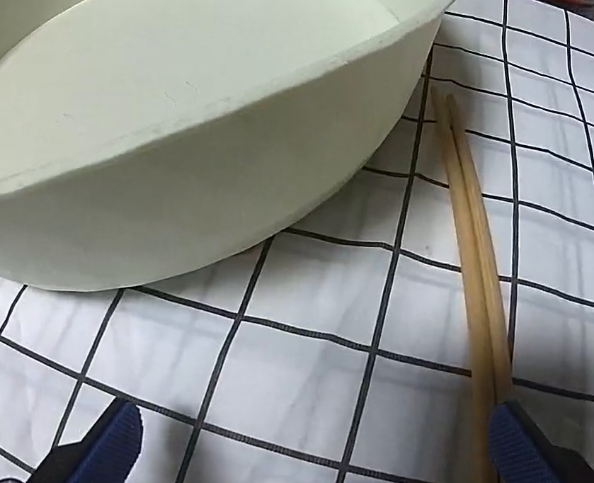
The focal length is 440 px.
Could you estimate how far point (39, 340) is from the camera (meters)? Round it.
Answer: 0.14
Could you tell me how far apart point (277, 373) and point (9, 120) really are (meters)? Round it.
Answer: 0.19
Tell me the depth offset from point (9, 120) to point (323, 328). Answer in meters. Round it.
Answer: -0.04
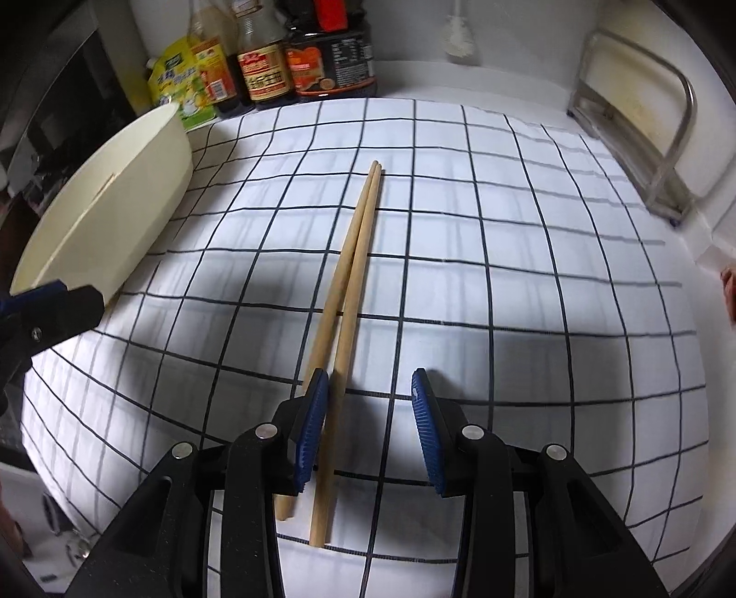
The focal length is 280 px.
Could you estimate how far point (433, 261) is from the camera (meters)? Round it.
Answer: 0.16
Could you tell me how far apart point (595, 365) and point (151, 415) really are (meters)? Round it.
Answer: 0.26
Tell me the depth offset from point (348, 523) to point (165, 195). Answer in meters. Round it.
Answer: 0.07
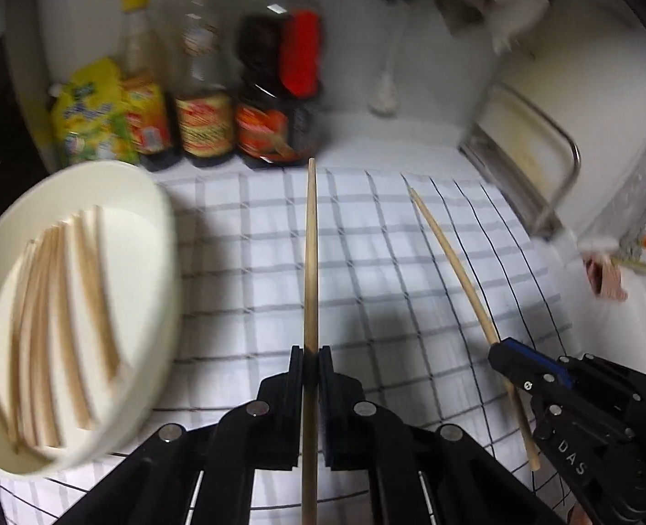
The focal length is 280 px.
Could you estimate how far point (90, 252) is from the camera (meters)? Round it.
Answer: 0.20
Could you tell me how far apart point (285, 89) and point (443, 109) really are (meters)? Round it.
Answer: 0.29
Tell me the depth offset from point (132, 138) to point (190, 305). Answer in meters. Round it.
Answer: -0.05
